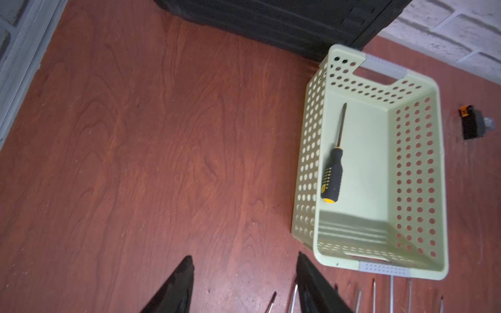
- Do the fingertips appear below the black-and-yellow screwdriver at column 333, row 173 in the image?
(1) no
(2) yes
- (2) yes
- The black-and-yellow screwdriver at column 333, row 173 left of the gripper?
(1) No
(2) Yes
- (1) No
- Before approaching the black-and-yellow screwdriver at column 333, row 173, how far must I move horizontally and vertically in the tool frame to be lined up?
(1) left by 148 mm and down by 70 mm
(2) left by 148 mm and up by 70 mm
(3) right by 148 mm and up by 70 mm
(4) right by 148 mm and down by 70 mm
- (4) right by 148 mm and down by 70 mm
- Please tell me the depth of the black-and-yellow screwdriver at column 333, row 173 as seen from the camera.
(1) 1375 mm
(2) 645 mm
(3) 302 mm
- (3) 302 mm
